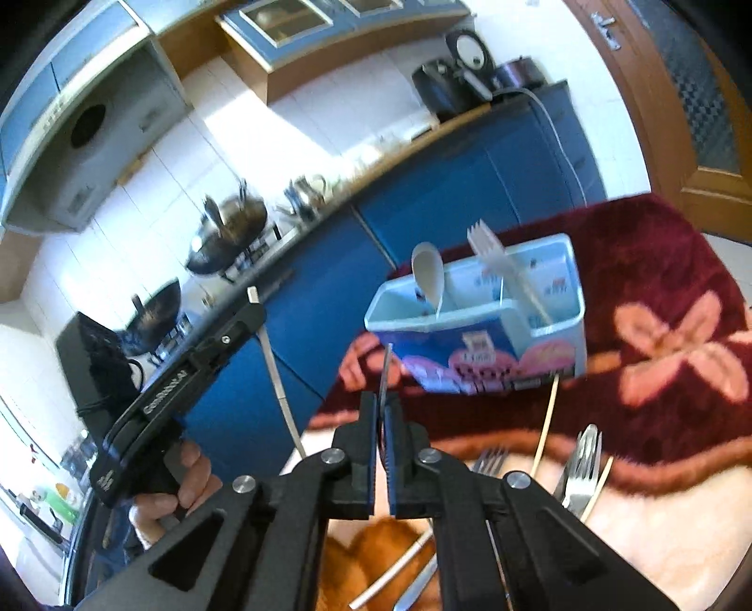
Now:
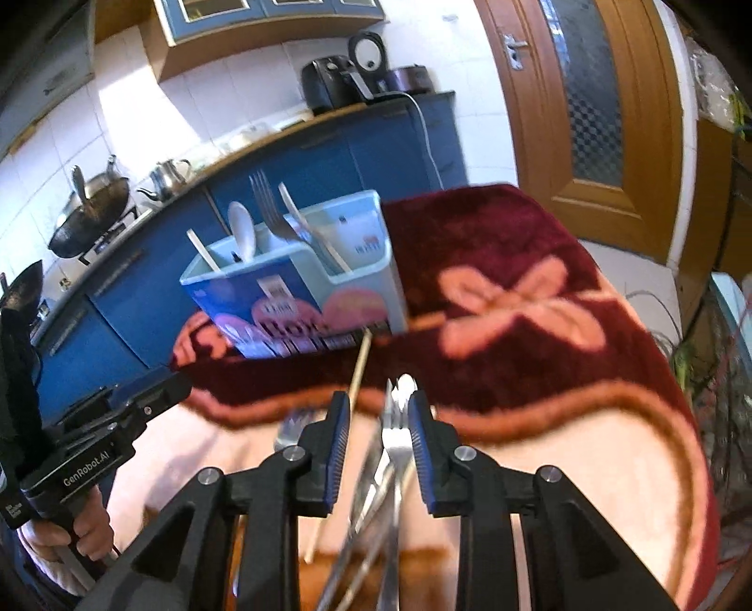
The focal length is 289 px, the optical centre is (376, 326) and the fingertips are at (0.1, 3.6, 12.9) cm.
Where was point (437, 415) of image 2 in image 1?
[612, 465]
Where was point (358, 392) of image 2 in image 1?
[547, 438]
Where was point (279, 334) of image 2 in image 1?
[471, 377]
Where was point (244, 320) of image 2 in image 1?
[437, 363]
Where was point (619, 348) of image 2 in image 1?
out of view
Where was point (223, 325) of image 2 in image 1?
[413, 364]
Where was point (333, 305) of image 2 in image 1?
[530, 355]
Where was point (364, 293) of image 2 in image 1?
[559, 343]
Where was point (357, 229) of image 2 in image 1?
[548, 272]
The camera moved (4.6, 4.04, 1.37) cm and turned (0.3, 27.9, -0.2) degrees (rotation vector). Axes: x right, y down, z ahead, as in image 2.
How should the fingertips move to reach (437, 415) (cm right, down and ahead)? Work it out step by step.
Same point in image 1: (612, 465)
Lens distortion: too large to triangulate
Depth ~ 18.4 cm
Right of the camera ~ 4.0 cm
Down from the camera ~ 6.0 cm
From the fingertips = (right, down, depth) - fingertips = (4.0, 6.0, 18.4) - (0.1, 3.6, 12.9) = (3.9, 2.4, 5.5) cm
Would closing now pinch that exact spot? no
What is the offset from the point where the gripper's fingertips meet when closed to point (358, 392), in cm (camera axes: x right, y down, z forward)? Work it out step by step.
Same point in image 1: (547, 438)
Lens distortion: too large to triangulate
Depth ~ 21.6 cm
Right of the camera = (x - centre x) * depth / focal length = (358 - 376) * 21.6 / 289 = -1.3 cm
Down from the camera = (y - centre y) * depth / focal length = (392 - 326) * 21.6 / 289 = 4.9 cm
From the fingertips = (right, down, depth) - fingertips = (-1.3, 4.9, 21.6) - (0.1, 3.6, 12.9) = (-1.4, 1.3, 8.7) cm
Would closing now pinch that exact spot? no
